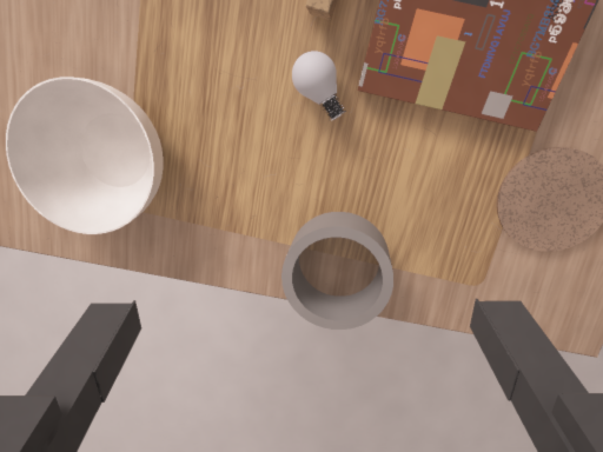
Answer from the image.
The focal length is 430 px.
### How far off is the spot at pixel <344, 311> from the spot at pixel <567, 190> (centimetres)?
21.4

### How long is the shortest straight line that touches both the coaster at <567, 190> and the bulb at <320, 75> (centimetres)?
14.7

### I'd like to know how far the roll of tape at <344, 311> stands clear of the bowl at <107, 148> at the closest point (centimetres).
12.2

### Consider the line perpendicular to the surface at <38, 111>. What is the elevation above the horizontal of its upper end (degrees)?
17

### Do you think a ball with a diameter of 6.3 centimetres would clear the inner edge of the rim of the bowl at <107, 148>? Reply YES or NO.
YES

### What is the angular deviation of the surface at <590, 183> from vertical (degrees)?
90

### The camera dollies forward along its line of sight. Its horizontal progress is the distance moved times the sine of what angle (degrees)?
18

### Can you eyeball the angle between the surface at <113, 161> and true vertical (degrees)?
90

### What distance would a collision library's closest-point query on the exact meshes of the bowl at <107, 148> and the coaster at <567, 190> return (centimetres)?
28.7

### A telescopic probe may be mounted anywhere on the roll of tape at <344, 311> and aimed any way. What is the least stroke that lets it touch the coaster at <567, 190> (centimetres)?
9.9

